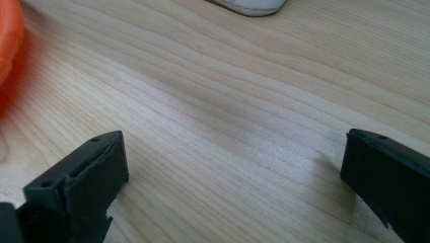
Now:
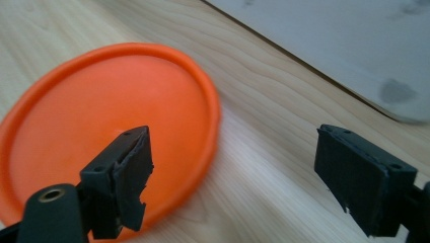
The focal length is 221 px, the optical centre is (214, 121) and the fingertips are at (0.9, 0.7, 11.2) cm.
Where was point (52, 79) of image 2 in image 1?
out of view
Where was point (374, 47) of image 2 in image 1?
out of view
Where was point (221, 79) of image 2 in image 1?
[51, 2]
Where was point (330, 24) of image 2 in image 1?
out of view
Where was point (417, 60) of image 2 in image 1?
out of view
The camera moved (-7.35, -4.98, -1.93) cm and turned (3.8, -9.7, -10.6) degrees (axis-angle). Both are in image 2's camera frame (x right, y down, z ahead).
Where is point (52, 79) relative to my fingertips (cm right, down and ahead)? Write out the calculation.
Same point in image 1: out of view, so can't triangulate
Depth by eye ≈ 18.3 cm
Right of the camera ≈ -13.6 cm
Down from the camera ≈ -3.5 cm
Offset = (right, down, depth) - fingertips = (-13.6, -3.5, 18.3) - (0.9, 0.7, 11.2) = (-14.5, -4.2, 7.1) cm
Would closing now pinch that exact spot? no
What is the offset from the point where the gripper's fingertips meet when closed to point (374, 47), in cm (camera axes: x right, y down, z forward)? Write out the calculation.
Same point in image 1: out of view, so can't triangulate
Depth by eye ≈ 13.4 cm
Right of the camera ≈ 9.8 cm
Down from the camera ≈ -4.6 cm
Offset = (right, down, depth) - fingertips = (9.8, -4.6, 13.4) - (0.9, 0.7, 11.2) = (8.9, -5.3, 2.2) cm
Would closing now pinch that exact spot? no
